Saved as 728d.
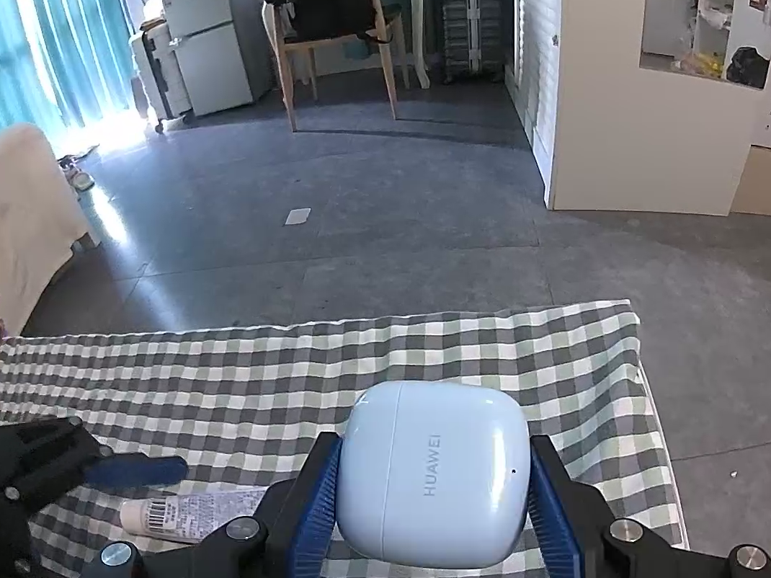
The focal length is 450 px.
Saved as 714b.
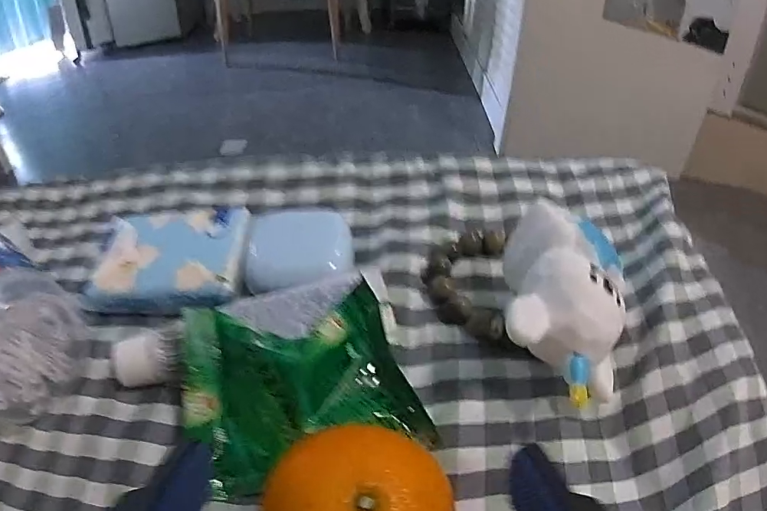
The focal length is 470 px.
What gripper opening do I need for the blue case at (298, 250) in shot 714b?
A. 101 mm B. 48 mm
B.
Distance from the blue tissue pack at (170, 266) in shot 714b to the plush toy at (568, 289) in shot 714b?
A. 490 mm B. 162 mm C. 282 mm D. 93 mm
B.
